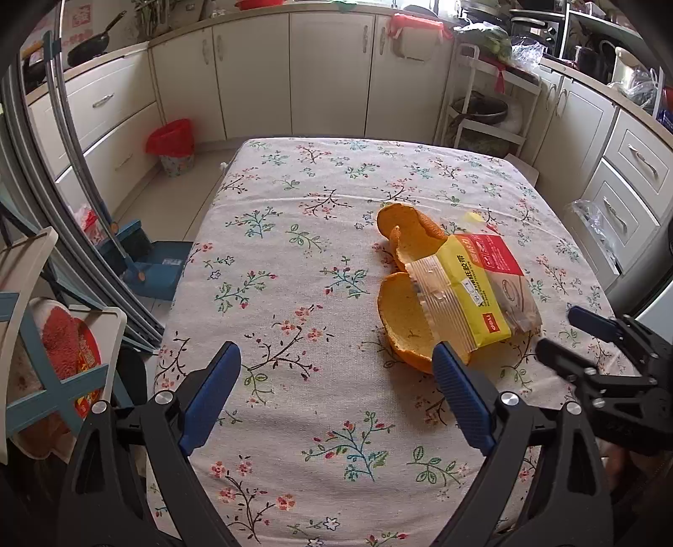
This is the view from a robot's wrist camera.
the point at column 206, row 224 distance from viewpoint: 0.24 metres
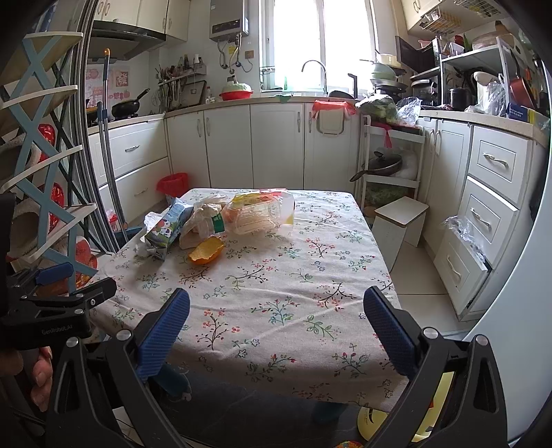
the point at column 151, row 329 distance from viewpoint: 0.07 metres
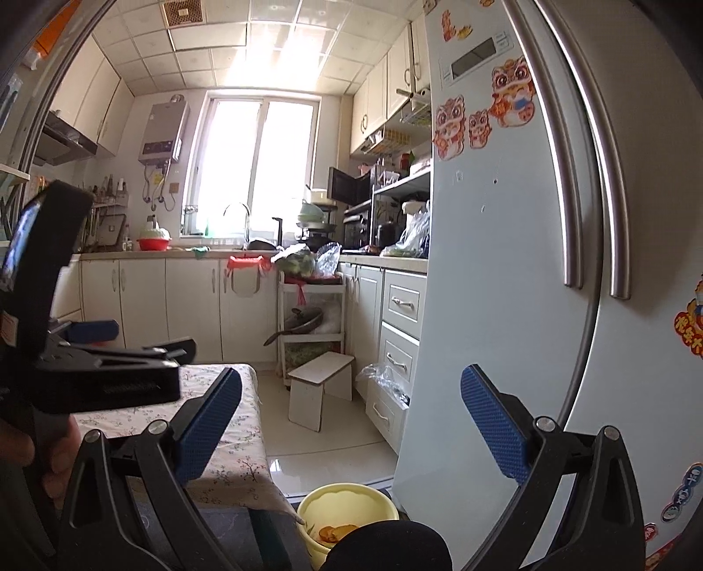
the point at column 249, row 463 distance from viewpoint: 0.37 metres
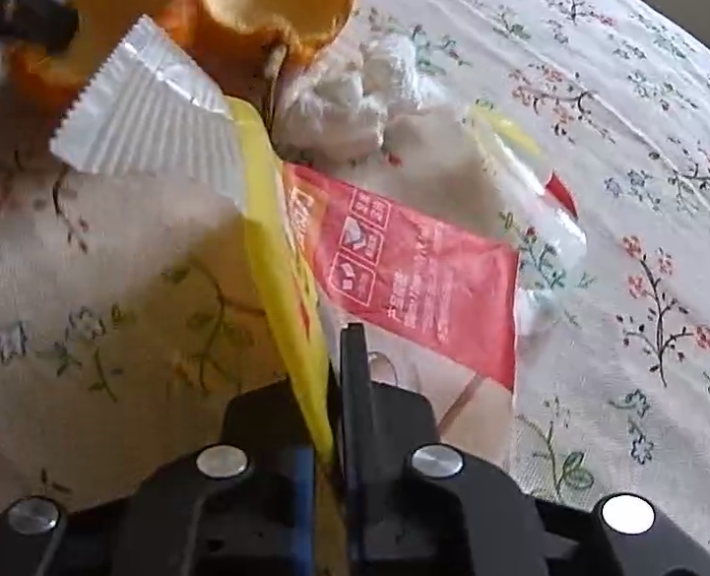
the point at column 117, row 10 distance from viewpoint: 0.17 metres
